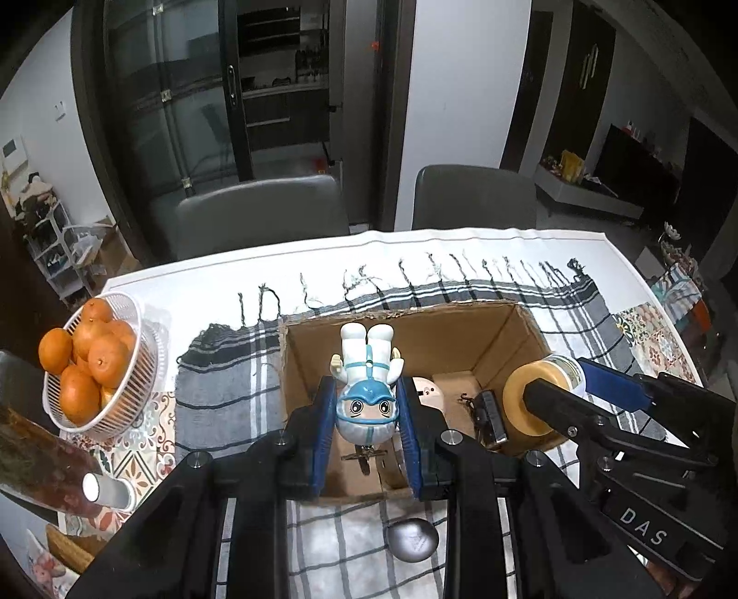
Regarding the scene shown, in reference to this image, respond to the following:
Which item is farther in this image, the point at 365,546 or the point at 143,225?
the point at 143,225

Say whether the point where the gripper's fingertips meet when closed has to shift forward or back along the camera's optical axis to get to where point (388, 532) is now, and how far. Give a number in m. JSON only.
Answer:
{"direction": "forward", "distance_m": 0.097}

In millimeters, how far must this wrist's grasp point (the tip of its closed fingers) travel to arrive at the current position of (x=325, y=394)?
31

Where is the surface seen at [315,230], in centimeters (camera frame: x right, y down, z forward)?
(-9.8, -16.3, 53.6)

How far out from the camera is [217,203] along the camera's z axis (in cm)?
47.4

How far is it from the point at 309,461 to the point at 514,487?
0.194ft

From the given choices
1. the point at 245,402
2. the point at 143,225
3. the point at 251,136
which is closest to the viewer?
the point at 245,402

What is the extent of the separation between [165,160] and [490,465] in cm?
161.3

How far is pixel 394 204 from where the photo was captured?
1427mm

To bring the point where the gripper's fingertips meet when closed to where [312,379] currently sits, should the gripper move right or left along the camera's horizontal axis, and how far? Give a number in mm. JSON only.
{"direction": "left", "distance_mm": 59}

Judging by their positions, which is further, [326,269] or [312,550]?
[326,269]

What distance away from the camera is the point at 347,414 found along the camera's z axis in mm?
98

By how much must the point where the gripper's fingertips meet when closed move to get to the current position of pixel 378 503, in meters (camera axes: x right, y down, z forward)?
(0.015, 0.176, 0.132)

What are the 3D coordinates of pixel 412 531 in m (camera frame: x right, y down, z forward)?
(0.048, 0.223, 0.223)

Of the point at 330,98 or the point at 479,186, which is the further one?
the point at 330,98

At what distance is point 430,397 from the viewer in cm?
30.5

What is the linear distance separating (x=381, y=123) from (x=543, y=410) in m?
1.446

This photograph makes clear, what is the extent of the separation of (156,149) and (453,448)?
1.607 metres

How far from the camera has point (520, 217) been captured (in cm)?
62.9

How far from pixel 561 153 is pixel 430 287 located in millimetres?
2793

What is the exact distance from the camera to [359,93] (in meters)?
1.097

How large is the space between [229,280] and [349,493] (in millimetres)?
396

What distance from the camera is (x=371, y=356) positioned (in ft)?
0.386

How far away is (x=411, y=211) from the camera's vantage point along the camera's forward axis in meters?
1.470

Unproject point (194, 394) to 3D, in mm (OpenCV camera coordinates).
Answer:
(-231, 110, 323)

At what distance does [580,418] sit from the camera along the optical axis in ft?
0.270

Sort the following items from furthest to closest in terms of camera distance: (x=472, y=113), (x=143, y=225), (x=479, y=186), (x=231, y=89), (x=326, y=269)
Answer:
(x=143, y=225)
(x=472, y=113)
(x=231, y=89)
(x=479, y=186)
(x=326, y=269)
